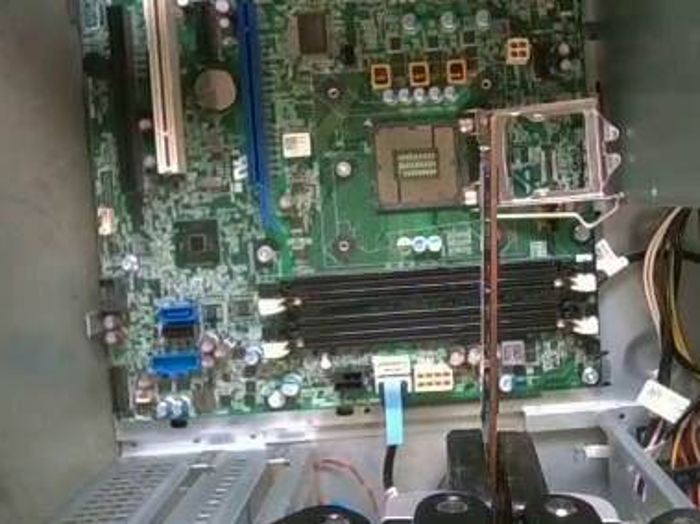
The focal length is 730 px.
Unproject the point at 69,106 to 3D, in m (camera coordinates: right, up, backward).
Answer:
(-0.131, 0.074, -0.357)

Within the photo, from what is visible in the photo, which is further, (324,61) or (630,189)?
(324,61)

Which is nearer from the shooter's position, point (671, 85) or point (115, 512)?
point (671, 85)

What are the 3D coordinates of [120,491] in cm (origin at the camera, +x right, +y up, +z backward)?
(-10.1, -10.2, -34.4)

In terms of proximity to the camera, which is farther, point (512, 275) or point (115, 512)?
point (512, 275)

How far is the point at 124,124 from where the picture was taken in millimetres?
363

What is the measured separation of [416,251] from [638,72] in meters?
0.134

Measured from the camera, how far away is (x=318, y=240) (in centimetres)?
36.5

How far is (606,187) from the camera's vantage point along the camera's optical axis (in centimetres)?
32.7

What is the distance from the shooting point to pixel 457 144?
1.157 ft

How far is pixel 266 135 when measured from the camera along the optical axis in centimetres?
36.2

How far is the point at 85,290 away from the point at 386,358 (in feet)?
0.481

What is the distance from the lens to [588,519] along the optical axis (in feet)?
0.362

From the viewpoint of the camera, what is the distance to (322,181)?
14.26 inches

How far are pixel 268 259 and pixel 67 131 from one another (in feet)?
0.360

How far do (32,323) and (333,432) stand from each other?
0.507ft

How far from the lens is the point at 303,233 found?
1.198ft
